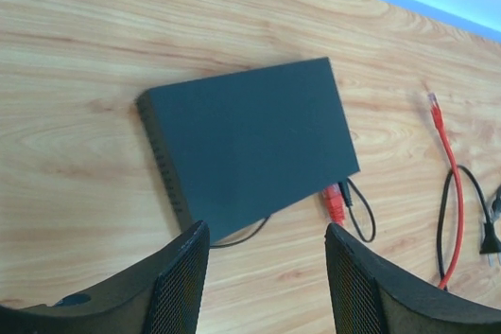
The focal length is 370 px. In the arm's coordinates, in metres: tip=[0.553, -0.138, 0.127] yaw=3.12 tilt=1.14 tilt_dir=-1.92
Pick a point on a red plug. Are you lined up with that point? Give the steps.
Red plug: pixel (333, 199)
Spot straight below the gripper: (170, 240)
Error right in the picture ≈ 0.131 m
Error up in the picture ≈ 0.037 m
Picture right, in the arm's axes = (cos(yaw), sin(yaw)) = (cos(3.12), sin(3.12)) = (-1.000, 0.022)
Picture up, in the arm's axes = (-sin(yaw), cos(yaw)) = (-0.022, -1.000)
Move = error right · picture right + error up · picture up = 0.131 · (-1.000, 0.022) + 0.037 · (-0.022, -1.000) = (-0.132, -0.034) m
Goal = tip + move = (0.553, -0.138) + (-0.132, -0.034) = (0.421, -0.172) m
Distance to move = √((-0.132)² + (-0.034)²) = 0.136 m
Lined up (within 0.02 m)? 0.136 ≥ 0.02, so no
